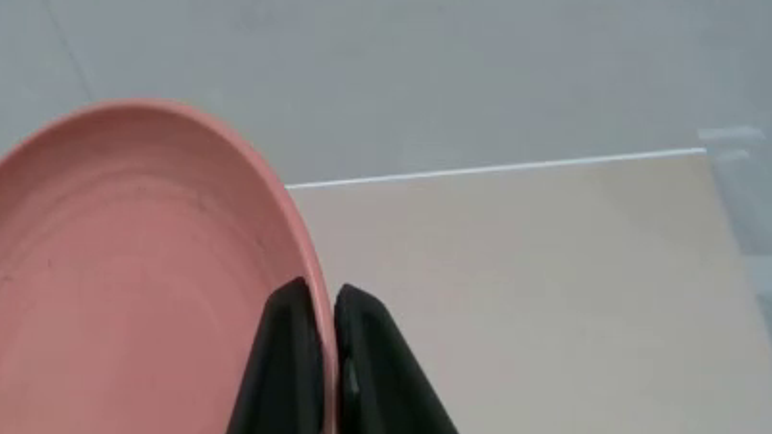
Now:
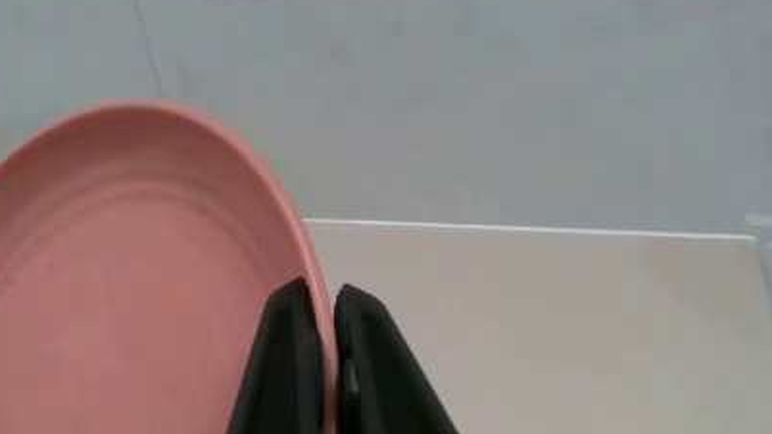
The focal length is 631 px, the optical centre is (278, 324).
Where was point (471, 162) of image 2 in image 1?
[410, 108]
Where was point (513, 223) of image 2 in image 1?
[462, 167]
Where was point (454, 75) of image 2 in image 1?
[379, 19]
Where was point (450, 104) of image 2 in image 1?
[380, 50]
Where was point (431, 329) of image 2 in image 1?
[386, 287]
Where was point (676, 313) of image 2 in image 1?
[634, 238]
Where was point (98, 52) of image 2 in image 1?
[10, 42]
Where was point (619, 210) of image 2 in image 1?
[566, 139]
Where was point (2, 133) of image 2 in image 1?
out of view
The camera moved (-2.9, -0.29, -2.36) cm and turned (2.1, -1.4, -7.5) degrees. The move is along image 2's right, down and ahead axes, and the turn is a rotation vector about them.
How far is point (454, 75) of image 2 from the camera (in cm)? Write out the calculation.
In image 1: (379, 19)
Lens distortion: small
Corrected for the turn = (379, 19) rotated by (-2.1, 1.4, 7.5) degrees = (430, 62)
Parallax in x = 430 − 454 = -24 px
Pixels from centre = 430 − 278 = 152 px
Depth = (focal length × move right − pixels from centre × move ahead) / parallax = (631 × (-2.9) − 152 × (-2.36)) / (-24) = (-1829.9 − (-358.72)) / (-24) = -1471.18 / (-24) = 61.3 cm
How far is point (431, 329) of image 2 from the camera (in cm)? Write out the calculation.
In image 1: (386, 287)
Lens distortion: small
Corrected for the turn = (386, 287) rotated by (-2.1, 1.4, 7.5) degrees = (404, 325)
Parallax in x = 404 − 431 = -27 px
Pixels from centre = 404 − 278 = 126 px
Depth = (focal length × move right − pixels from centre × move ahead) / parallax = (631 × (-2.9) − 126 × (-2.36)) / (-27) = (-1829.9 − (-297.36)) / (-27) = -1532.54 / (-27) = 56.8 cm
